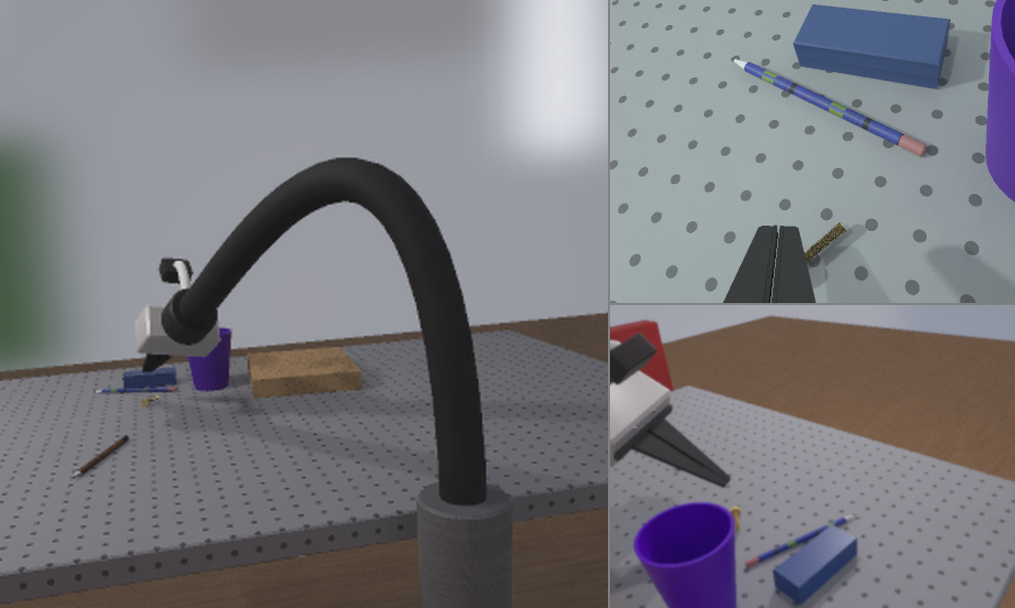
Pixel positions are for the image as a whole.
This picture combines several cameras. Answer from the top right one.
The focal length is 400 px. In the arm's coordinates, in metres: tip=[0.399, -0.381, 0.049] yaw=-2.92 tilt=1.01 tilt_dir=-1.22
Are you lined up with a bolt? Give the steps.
Bolt: pixel (825, 241)
Spot straight below the gripper: (805, 262)
Error right in the image: about 0.010 m
Error up in the image: about 0.009 m
Image right, in the arm's axes = (cos(yaw), sin(yaw)) = (cos(-2.92), sin(-2.92)) = (-0.976, -0.220)
Image up, in the arm's axes = (-sin(yaw), cos(yaw)) = (0.220, -0.976)
Move = error right * image right + error up * image up = 0.010 * (-0.976, -0.220) + 0.009 * (0.220, -0.976) = (-0.008, -0.011) m
Target = tip + move = (0.399, -0.381) + (-0.008, -0.011) = (0.391, -0.392) m
Distance to move = sqrt((-0.008)^2 + (-0.011)^2) = 0.014 m
Lined up (within 0.02 m)? 0.014 < 0.02, so yes
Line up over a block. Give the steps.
Block: pixel (873, 45)
Spot straight below the gripper: (805, 262)
Error right in the image: about 0.043 m
Error up in the image: about 0.117 m
Image right, in the arm's axes = (cos(yaw), sin(yaw)) = (cos(-2.92), sin(-2.92)) = (-0.976, -0.220)
Image up, in the arm's axes = (-sin(yaw), cos(yaw)) = (0.220, -0.976)
Move = error right * image right + error up * image up = 0.043 * (-0.976, -0.220) + 0.117 * (0.220, -0.976) = (-0.016, -0.124) m
Target = tip + move = (0.399, -0.381) + (-0.016, -0.124) = (0.383, -0.505) m
Distance to move = sqrt((-0.016)^2 + (-0.124)^2) = 0.125 m
Lined up before the move (within 0.02 m)? 0.125 >= 0.02, so no
